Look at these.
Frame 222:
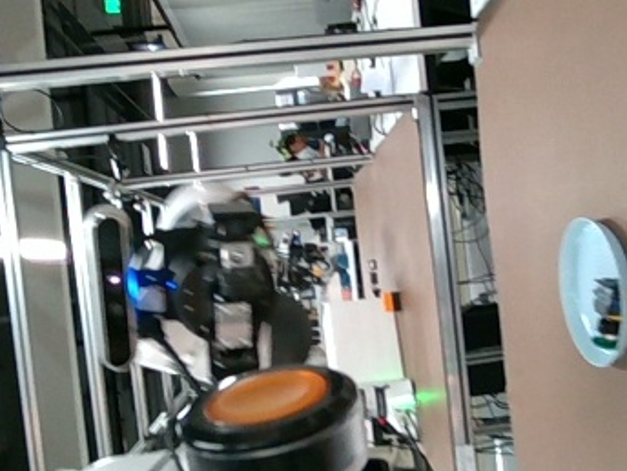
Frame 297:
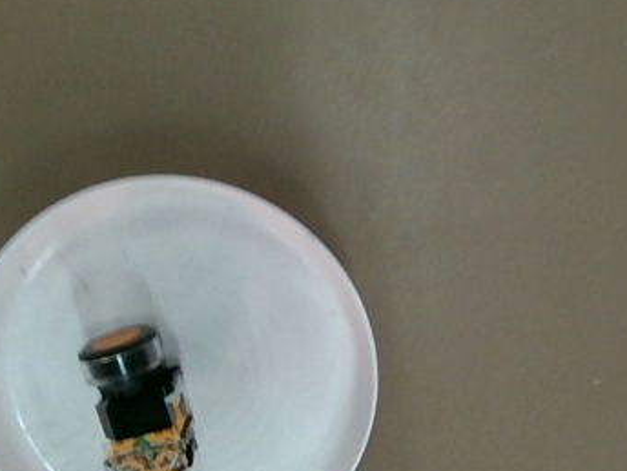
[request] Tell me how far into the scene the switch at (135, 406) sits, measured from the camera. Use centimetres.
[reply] 30
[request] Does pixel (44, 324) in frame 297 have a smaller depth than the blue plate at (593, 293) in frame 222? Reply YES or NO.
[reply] YES
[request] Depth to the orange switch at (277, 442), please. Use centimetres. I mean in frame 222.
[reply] 12
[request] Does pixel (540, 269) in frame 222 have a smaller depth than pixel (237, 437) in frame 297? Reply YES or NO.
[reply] NO
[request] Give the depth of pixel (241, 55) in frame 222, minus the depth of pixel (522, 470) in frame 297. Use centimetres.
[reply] 100
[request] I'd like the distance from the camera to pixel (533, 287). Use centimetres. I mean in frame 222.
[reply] 114
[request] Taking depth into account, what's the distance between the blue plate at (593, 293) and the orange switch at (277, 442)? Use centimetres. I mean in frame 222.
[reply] 81
